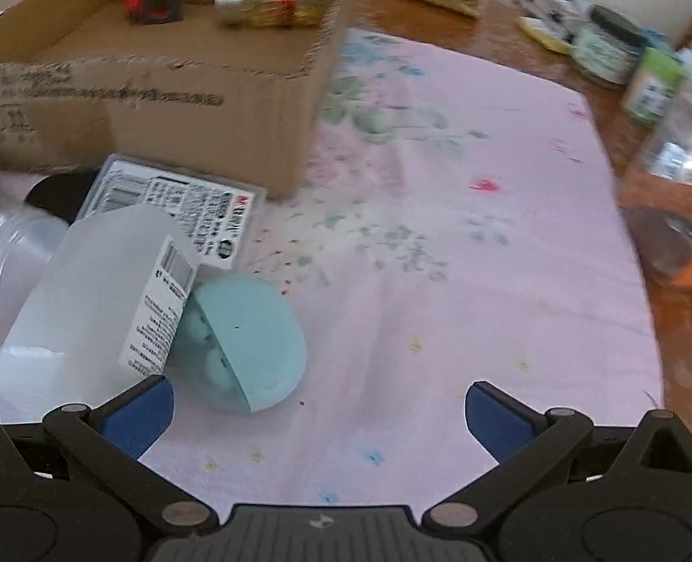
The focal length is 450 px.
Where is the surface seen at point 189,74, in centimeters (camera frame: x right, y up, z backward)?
(-6.6, 8.8, -17.1)

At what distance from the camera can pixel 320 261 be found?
21.8 cm

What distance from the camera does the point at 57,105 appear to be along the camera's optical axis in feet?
0.605

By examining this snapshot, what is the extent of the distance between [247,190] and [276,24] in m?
0.197

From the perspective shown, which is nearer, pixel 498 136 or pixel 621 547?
pixel 621 547

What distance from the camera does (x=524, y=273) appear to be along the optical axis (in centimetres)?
23.4

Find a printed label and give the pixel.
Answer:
[177,206]

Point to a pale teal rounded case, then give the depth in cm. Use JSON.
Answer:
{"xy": [253, 340], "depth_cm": 16.8}

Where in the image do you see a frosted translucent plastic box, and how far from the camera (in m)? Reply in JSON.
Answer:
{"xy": [91, 298], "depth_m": 0.137}

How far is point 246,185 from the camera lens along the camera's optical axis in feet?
0.718

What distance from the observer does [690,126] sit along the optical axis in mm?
229

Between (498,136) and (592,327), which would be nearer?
(592,327)

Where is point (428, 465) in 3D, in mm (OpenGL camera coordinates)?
(34, -74, -169)

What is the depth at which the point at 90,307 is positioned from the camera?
135 millimetres

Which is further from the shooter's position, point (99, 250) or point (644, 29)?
point (644, 29)

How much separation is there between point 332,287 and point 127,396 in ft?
0.394

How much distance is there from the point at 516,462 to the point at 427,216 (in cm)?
18.9

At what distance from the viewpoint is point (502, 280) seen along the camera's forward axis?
0.751ft

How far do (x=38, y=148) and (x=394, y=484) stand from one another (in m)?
0.253

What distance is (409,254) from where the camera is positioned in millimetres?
228
